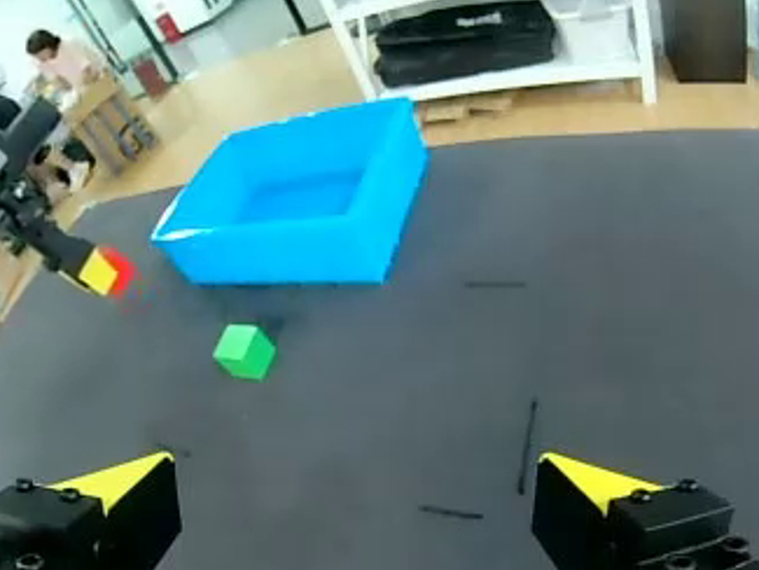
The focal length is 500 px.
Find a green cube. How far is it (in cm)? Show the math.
Pixel: (246, 353)
Edge pixels: (224, 331), (266, 372)
Apparent size = √((266 - 224)² + (372 - 331)²) = 59 px
Actual size ≈ 4.6 cm
Depth = focal length × actual size / apparent size = 500 × 4.6 / 59 = 39.0 cm
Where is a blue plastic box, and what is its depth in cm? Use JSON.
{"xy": [297, 202], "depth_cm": 50.8}
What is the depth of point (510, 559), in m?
0.22
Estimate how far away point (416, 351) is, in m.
0.33
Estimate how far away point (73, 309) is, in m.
0.56
